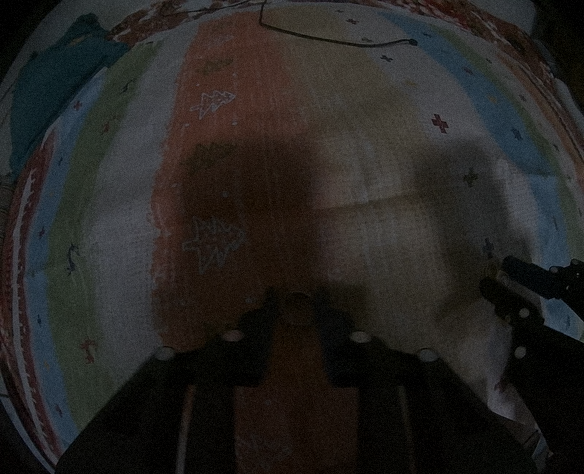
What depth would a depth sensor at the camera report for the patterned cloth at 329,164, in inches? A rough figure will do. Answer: The camera is separated from the patterned cloth at 329,164 by 5 inches.
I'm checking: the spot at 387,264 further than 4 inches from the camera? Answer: yep
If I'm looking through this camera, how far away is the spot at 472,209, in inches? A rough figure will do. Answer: The spot at 472,209 sits 5 inches from the camera.
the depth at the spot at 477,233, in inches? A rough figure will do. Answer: The spot at 477,233 has a depth from the camera of 5 inches.
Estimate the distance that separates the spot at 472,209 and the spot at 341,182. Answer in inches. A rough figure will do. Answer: A straight line from the spot at 472,209 to the spot at 341,182 would be 4 inches long.
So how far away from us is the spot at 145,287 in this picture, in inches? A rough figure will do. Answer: Seen from the camera, the spot at 145,287 lies at a depth of 5 inches.
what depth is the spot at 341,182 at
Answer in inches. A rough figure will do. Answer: From the viewpoint of this photo, the spot at 341,182 is 5 inches away.
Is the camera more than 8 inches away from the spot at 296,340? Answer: nope
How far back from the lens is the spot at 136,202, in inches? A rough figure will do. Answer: The scene depth at the spot at 136,202 is 5 inches.
